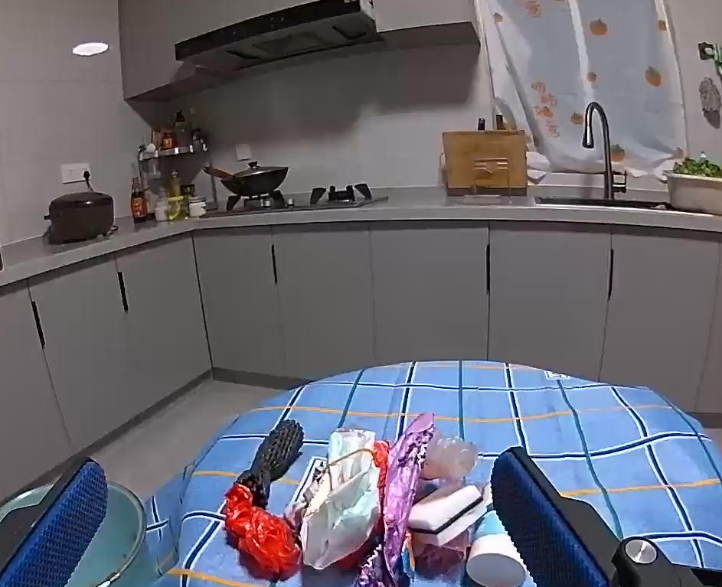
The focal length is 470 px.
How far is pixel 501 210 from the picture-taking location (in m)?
1.503

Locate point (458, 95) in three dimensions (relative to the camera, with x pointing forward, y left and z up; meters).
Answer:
(1.977, -0.457, 0.889)

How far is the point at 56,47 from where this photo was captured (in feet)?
5.601

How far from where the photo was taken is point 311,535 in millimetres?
328

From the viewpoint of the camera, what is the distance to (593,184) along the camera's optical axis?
187.4 centimetres

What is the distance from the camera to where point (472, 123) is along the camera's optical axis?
1.994m

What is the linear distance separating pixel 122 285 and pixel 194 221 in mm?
459

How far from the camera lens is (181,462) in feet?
4.955

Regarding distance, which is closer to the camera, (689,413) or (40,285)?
(40,285)

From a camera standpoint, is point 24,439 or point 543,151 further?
point 543,151

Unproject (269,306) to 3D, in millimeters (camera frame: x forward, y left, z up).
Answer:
(1929, 375, -53)

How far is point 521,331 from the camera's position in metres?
1.594

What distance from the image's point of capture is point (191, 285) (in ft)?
6.507

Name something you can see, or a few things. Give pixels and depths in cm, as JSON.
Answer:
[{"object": "worktop", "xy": [380, 211], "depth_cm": 164.4}, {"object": "white block", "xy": [445, 513], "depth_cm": 34.2}, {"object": "small white bottle", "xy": [494, 559], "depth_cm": 31.5}, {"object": "crumpled white wrapper", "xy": [339, 510], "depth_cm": 33.7}, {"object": "blue checked cloth", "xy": [606, 433], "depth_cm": 51.4}, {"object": "purple foil wrapper", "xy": [395, 533], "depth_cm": 33.7}]

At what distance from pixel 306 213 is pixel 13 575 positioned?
1723 mm

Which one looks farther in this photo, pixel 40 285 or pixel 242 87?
pixel 242 87

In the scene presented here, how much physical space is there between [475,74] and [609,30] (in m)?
0.728

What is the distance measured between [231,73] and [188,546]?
7.833 feet
